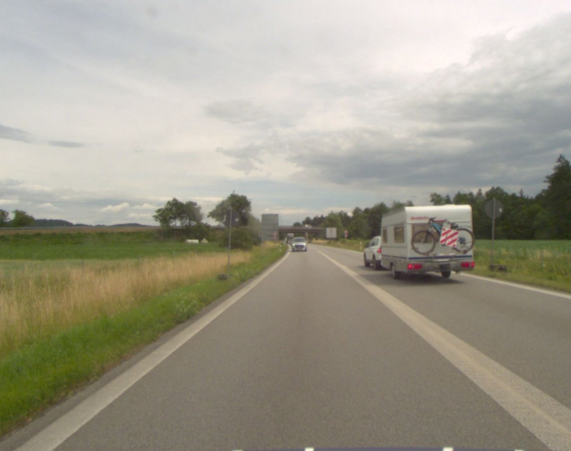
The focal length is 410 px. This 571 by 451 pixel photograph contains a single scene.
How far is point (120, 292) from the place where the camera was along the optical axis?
11783mm

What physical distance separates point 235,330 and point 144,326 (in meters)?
1.67

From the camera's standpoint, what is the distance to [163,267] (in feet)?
83.2

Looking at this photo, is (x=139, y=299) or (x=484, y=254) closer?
(x=484, y=254)

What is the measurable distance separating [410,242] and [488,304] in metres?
3.21

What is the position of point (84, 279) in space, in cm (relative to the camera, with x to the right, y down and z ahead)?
(-836, 230, 1777)

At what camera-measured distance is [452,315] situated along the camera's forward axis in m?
8.23

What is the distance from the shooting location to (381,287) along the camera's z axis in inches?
527

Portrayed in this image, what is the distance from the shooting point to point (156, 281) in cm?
1762

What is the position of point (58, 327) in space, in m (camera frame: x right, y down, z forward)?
(-4.66, 2.14, 8.75)

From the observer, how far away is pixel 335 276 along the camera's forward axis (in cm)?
1772

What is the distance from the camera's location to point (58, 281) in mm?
15428

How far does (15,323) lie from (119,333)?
6.57 feet

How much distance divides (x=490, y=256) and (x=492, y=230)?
0.67m

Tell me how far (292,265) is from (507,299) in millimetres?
16324

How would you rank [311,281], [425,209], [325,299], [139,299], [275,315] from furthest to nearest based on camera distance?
[311,281]
[139,299]
[325,299]
[425,209]
[275,315]

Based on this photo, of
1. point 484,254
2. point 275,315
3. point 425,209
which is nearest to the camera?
point 275,315

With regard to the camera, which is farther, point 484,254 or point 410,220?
point 410,220

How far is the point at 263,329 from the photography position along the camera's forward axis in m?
7.76

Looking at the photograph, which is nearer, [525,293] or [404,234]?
[525,293]

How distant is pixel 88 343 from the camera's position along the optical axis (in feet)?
21.7

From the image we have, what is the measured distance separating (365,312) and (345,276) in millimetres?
8394

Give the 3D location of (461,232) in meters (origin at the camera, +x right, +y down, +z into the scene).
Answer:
(4.46, 0.19, 10.02)
